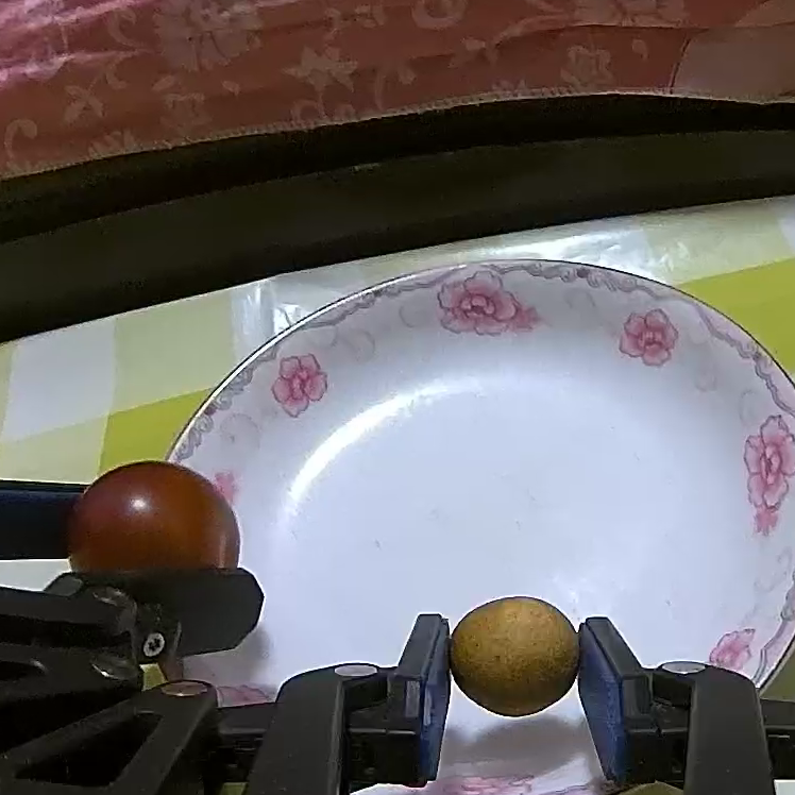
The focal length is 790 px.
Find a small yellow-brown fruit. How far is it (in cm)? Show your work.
Location: (513, 655)
Edges: (514, 596), (514, 717)
Span in the image = 717 − 596 = 121 px
Physical span ≈ 2.3 cm
Distance = focal length × physical span / span in the image = 790 × 2.3 / 121 = 15.0 cm
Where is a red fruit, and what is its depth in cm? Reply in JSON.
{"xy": [152, 520], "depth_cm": 15.9}
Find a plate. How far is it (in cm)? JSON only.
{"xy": [506, 461], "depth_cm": 23.4}
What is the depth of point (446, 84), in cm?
28.1
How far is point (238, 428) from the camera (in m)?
0.231
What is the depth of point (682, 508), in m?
0.213
